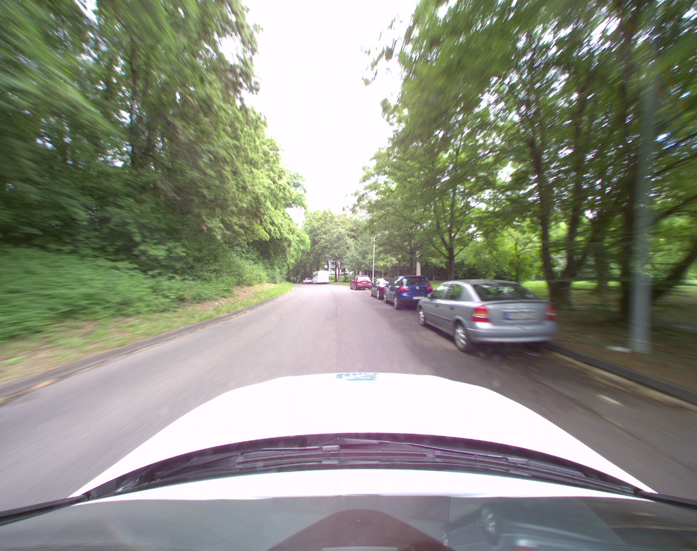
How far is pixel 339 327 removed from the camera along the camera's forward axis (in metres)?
7.73

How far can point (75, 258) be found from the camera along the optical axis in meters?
8.37

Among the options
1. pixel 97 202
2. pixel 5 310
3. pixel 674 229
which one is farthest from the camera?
pixel 674 229

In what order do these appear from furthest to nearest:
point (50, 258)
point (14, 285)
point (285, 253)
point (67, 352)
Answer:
point (285, 253) > point (50, 258) > point (14, 285) > point (67, 352)

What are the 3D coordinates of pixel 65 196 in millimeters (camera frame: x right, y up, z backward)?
(-8621, 2279, -7802)

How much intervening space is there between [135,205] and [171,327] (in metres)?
4.90

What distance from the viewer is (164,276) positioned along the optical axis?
10.3 m

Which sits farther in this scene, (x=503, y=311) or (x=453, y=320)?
(x=453, y=320)

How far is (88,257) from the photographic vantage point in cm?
880

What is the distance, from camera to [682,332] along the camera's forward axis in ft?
17.7

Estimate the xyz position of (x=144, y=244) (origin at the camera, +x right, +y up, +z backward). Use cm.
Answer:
(-774, 106, -965)

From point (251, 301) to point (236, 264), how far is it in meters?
5.70

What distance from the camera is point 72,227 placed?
8.88 m

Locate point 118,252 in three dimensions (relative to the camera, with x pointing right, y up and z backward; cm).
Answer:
(-852, 76, -947)

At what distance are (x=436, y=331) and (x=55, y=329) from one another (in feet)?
27.6

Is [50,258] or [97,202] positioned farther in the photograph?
[97,202]

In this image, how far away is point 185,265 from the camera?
11.0 metres

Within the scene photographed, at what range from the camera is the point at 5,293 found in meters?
4.99

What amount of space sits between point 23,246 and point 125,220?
2.46 m

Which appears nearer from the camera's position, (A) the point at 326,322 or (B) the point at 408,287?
(A) the point at 326,322

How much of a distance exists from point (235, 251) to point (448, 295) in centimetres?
2073

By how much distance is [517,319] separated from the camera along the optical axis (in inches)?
186

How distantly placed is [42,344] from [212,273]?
339 inches
